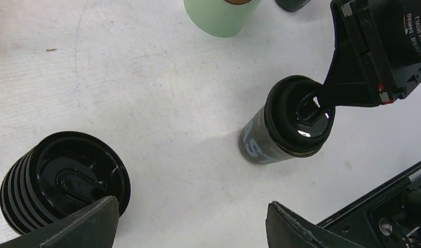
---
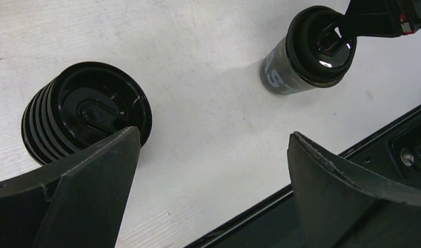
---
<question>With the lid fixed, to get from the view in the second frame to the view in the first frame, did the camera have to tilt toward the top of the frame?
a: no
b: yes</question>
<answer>b</answer>
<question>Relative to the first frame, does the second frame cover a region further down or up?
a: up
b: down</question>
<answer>b</answer>
